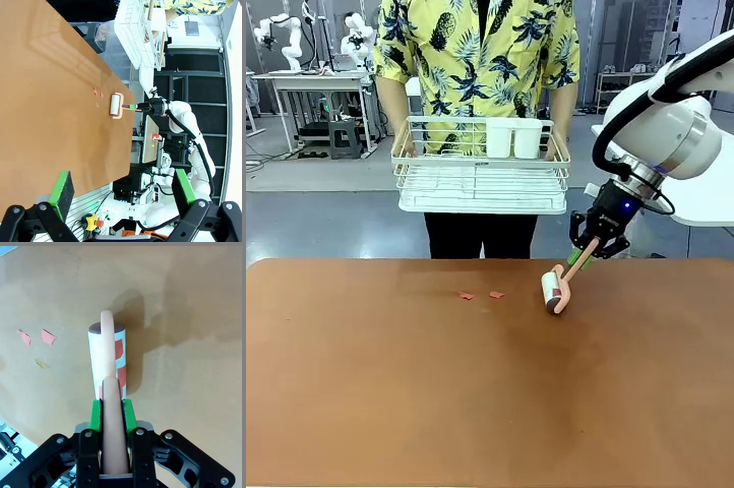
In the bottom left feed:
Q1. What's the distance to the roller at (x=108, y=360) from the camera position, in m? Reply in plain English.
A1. The roller at (x=108, y=360) appears at a camera distance of 0.167 meters.

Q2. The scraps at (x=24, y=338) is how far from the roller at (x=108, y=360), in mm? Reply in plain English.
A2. The actual distance between the roller at (x=108, y=360) and the scraps at (x=24, y=338) is close to 229 millimeters.

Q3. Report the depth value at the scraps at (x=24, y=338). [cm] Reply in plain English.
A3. From the lens, the scraps at (x=24, y=338) is about 31.2 centimeters away.

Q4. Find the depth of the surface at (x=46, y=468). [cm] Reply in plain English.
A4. The camera is separated from the surface at (x=46, y=468) by 8.4 centimeters.

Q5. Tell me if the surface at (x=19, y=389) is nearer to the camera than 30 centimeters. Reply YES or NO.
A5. NO

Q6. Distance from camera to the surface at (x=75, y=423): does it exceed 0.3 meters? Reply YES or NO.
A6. YES

